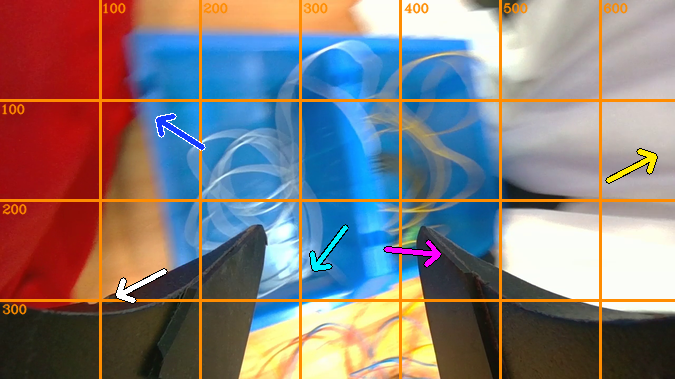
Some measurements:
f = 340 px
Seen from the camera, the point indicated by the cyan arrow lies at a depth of 0.363m.
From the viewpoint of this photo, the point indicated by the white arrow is 0.075m away.
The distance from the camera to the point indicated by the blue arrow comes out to 0.225m.
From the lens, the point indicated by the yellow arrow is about 0.227m away.
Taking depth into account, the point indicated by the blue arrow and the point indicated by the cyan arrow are 0.210m apart.
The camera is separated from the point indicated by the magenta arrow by 0.115m.
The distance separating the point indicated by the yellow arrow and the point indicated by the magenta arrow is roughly 0.215m.
